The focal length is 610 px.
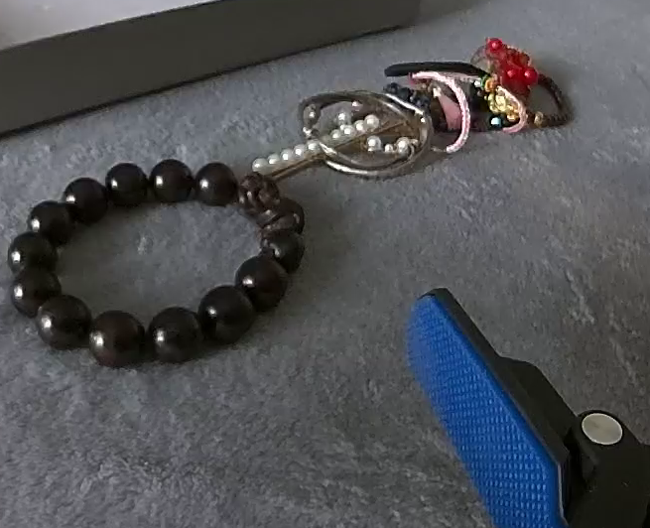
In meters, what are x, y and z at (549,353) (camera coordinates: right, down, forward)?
(0.064, 0.027, 0.165)

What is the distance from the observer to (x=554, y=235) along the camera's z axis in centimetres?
20.6

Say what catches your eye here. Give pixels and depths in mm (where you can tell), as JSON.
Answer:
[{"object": "black bead bracelet", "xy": [156, 262]}, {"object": "empty grey box", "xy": [141, 19], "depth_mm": 219}]

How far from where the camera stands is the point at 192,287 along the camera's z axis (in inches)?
6.73

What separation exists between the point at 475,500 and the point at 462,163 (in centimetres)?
14.0

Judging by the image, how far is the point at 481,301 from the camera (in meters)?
0.179

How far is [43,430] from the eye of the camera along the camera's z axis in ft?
0.417

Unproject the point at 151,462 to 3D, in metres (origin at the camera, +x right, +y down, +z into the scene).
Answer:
(-0.035, 0.045, 0.127)

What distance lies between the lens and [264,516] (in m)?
0.122

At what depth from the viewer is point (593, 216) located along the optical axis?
0.217 m

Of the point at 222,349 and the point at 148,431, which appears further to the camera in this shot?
the point at 222,349

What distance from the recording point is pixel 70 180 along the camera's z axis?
7.78 inches

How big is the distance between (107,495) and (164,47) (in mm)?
183

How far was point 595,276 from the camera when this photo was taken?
7.53 inches

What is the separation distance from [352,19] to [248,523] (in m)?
0.260

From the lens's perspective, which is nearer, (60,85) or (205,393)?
(205,393)

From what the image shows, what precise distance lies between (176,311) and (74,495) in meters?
0.053

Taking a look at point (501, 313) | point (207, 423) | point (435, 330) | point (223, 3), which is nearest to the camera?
point (435, 330)
